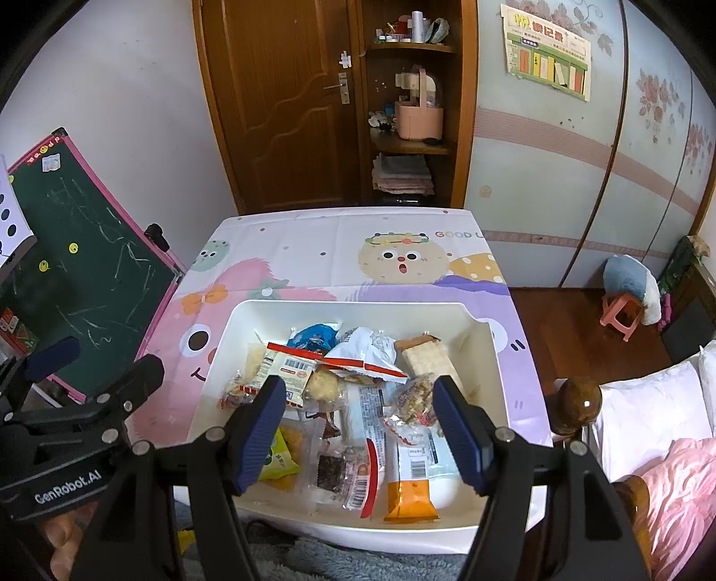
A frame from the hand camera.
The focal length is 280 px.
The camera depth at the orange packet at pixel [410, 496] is 20.8 centimetres.
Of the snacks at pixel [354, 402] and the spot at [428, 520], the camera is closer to the spot at [428, 520].
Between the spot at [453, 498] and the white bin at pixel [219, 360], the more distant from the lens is the white bin at pixel [219, 360].
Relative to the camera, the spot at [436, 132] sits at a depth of 89.7 centimetres.
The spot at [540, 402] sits 29.8 centimetres from the camera.
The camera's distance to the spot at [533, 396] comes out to 30.6 centimetres.
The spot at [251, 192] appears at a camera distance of 160.9 centimetres.
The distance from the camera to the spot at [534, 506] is 20.5 centimetres.
